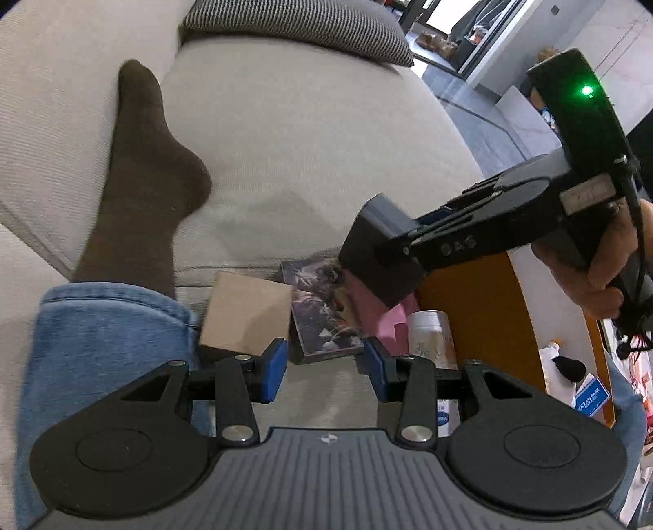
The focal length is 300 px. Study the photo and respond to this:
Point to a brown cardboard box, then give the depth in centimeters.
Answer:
[244,314], 19.0 centimeters

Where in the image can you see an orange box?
(482, 309)

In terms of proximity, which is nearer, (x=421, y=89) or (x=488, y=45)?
(x=421, y=89)

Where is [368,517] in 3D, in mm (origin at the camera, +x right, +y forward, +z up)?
(6, 37, -39)

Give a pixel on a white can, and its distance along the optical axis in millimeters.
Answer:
(432,334), 230 millimeters

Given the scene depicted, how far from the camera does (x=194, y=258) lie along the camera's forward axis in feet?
0.750

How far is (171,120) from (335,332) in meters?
0.294

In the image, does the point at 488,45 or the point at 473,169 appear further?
the point at 488,45

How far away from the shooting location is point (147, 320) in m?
0.152

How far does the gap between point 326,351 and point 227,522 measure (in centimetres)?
17.0

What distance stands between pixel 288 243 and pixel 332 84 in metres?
0.328

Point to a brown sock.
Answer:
[143,179]

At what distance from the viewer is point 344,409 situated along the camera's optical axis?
0.220 meters

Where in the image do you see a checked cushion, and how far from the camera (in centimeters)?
(294, 29), 43.1 centimeters

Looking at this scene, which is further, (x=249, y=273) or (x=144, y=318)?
(x=249, y=273)

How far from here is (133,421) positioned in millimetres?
55

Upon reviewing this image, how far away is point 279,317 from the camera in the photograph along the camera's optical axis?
195 millimetres

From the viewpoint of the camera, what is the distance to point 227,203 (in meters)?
0.262

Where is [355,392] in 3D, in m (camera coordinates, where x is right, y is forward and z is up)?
(0.020, 0.229, -0.094)

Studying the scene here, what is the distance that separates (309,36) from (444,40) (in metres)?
1.956

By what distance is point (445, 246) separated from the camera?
5.48 inches

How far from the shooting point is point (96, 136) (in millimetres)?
188
